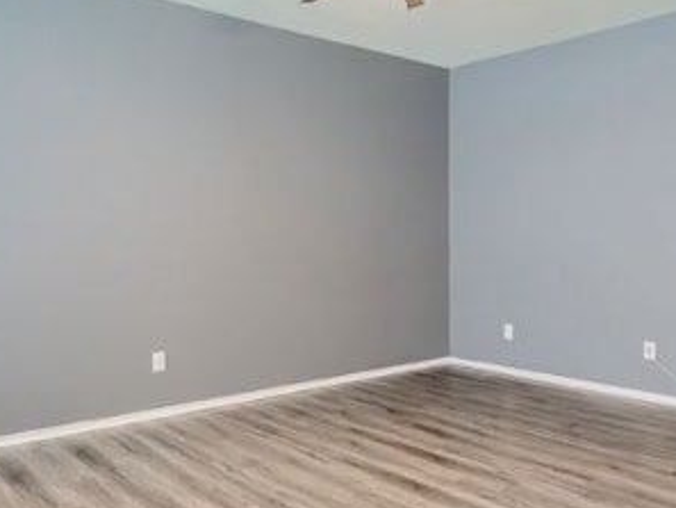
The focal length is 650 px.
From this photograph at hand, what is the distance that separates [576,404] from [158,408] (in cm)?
273

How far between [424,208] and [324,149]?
1.16 metres

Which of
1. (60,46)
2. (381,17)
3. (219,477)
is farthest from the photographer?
(381,17)

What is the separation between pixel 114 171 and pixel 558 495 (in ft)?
9.61

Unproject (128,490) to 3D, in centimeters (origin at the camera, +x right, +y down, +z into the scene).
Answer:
(-93, 105, 287)

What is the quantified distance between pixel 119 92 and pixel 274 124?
1.11 meters

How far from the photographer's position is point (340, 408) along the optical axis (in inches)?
167

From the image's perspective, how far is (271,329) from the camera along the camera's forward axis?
14.9ft

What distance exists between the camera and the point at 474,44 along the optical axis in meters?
4.94

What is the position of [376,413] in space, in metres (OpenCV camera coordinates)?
(0.25, 1.02, 4.15)

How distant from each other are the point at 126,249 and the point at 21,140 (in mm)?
837

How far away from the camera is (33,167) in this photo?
139 inches

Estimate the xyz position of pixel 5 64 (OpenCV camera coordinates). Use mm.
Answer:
(-1786, -1017, 3429)

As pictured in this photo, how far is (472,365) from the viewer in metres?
5.53

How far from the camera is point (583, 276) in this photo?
4.78 metres

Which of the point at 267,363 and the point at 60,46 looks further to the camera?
the point at 267,363

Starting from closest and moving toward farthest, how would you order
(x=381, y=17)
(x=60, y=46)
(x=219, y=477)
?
(x=219, y=477) → (x=60, y=46) → (x=381, y=17)

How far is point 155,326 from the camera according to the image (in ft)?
13.1

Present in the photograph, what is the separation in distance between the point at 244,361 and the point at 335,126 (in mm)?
1877

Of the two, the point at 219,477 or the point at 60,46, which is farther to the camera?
the point at 60,46

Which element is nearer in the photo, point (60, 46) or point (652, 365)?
point (60, 46)

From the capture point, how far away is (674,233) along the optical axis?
4.31 meters

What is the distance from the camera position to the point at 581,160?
4.79 meters
